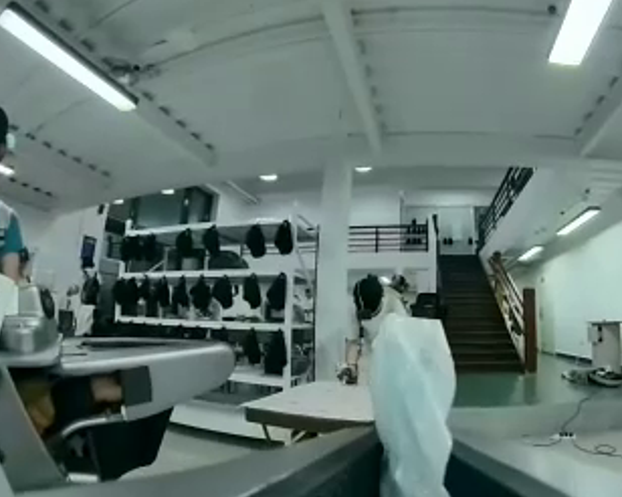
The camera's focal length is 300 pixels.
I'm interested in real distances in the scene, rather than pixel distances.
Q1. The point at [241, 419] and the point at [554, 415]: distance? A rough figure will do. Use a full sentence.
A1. Between the point at [241, 419] and the point at [554, 415], the distance is 2.7 meters.

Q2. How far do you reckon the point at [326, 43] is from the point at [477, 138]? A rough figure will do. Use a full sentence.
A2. A straight line from the point at [326, 43] to the point at [477, 138] would be 1.6 meters long.

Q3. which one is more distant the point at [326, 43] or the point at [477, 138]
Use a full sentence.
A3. Comparing the point at [326, 43] with the point at [477, 138], the object at greater depth is the point at [477, 138].

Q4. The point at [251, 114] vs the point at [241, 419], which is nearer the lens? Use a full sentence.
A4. Of the point at [251, 114] and the point at [241, 419], nearest the camera position is the point at [241, 419].

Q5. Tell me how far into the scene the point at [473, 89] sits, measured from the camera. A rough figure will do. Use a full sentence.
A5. The distance from the camera to the point at [473, 89] is 2.0 meters.

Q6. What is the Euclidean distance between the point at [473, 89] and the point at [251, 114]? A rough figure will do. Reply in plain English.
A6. Straight-line distance, the point at [473, 89] to the point at [251, 114]: 1.9 meters.

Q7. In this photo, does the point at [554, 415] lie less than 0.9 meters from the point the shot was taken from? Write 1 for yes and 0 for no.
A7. 0

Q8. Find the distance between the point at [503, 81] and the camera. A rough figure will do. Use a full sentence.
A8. From the lens, the point at [503, 81] is about 1.8 meters away.

